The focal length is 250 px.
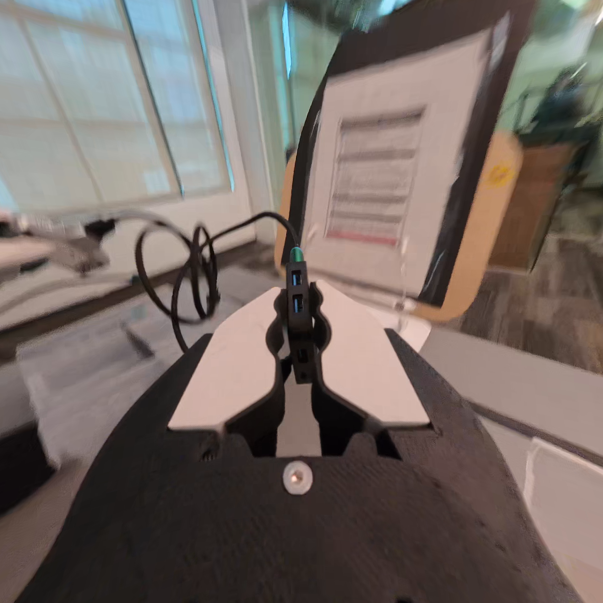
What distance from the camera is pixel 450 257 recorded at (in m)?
0.317

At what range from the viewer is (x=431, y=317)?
33.6cm

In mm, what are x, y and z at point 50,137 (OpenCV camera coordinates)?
(-2001, -1310, 2019)

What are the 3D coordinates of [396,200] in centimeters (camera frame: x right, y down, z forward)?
(13.1, -13.9, 34.9)

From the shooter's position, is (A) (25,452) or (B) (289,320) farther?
(A) (25,452)

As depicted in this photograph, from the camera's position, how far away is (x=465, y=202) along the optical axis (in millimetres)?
301

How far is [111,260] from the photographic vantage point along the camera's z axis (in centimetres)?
246.3

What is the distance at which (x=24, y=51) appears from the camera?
5.976ft

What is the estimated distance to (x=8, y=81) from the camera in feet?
5.893

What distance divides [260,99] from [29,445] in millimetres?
3811

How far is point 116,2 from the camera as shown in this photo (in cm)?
213.1

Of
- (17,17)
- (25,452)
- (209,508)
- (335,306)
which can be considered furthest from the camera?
(17,17)

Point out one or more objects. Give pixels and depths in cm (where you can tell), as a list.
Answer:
- narrow black hub [298,310]: 12.6 cm
- green-collared cable [295,254]
- printed sheet [375,195]: 36.6 cm

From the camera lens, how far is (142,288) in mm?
2594

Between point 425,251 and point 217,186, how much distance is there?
3418mm

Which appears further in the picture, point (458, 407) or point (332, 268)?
point (332, 268)

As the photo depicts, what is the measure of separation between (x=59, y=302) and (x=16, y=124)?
136.4 centimetres

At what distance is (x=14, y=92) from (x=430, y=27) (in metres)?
2.940
